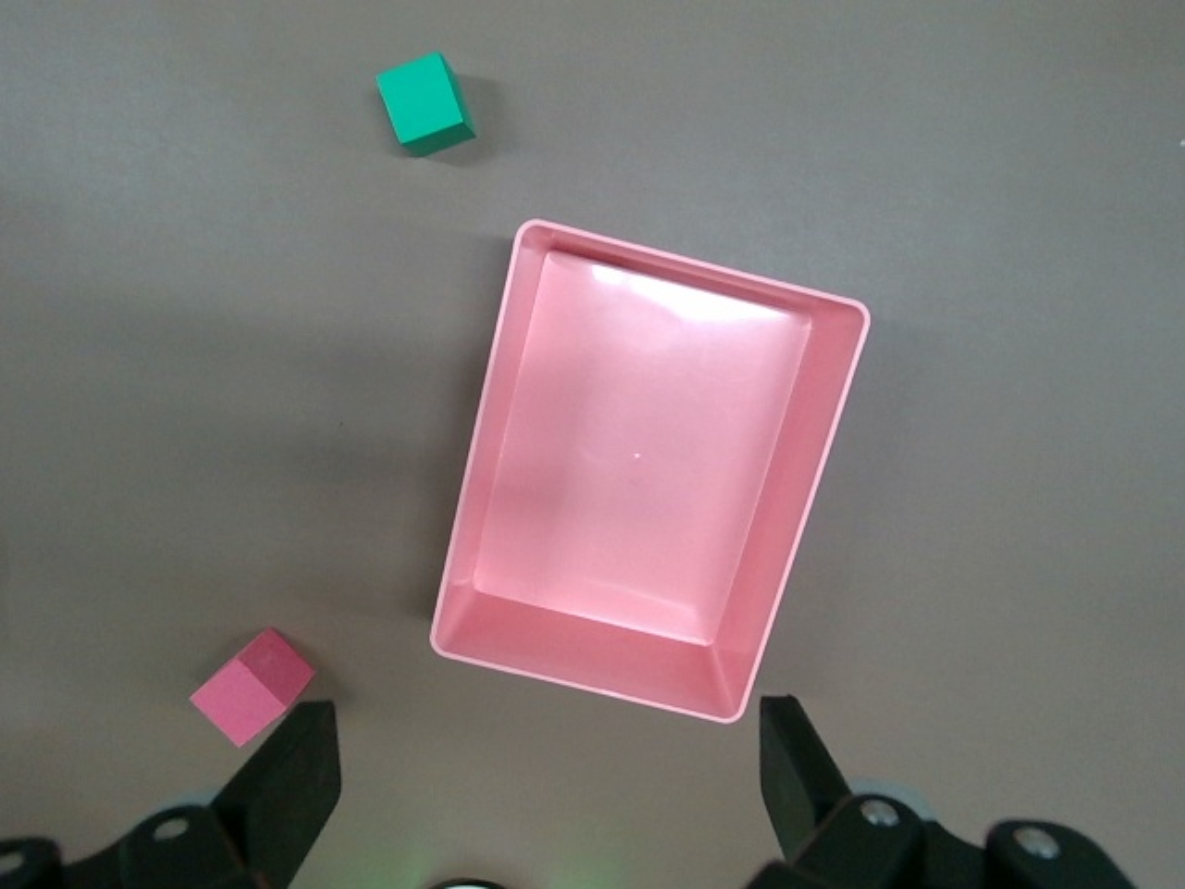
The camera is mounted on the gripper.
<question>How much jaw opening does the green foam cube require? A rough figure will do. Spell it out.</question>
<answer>fifty-two millimetres</answer>
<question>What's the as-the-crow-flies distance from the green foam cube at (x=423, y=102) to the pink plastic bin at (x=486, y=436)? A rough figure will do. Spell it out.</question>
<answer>two hundred thirty-six millimetres</answer>
